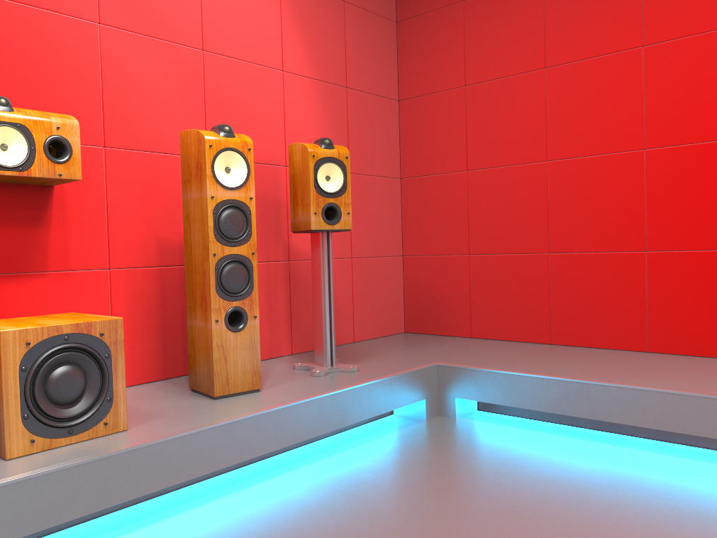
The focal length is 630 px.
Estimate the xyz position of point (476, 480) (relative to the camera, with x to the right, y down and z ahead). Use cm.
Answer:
(41, 72, 216)

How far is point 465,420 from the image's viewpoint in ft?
9.52

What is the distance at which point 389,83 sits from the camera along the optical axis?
3990 mm

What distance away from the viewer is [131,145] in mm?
2663

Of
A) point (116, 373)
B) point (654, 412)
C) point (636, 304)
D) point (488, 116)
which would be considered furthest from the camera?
point (488, 116)

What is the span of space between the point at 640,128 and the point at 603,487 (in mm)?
1837

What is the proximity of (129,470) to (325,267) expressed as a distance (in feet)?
4.23

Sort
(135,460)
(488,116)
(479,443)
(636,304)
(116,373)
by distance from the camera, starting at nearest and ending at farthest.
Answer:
1. (135,460)
2. (116,373)
3. (479,443)
4. (636,304)
5. (488,116)

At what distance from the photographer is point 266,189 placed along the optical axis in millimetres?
3221

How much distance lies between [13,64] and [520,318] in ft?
8.93

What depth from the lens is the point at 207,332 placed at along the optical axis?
2.39 meters

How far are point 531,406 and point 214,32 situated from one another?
7.35 feet

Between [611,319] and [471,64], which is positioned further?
[471,64]

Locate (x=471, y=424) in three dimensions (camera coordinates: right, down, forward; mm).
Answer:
(513, 700, 2842)

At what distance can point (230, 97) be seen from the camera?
305 centimetres

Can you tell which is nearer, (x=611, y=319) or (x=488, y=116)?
(x=611, y=319)

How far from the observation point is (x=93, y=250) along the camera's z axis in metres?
2.54

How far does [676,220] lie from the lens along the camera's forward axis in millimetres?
3008

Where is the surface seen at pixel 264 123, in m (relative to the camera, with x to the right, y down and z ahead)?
(-0.48, -0.74, 3.21)

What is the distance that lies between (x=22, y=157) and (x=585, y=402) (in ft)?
7.45

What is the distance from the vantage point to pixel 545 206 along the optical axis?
11.3 feet

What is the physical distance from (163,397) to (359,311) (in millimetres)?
1558

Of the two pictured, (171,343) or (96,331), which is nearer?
(96,331)
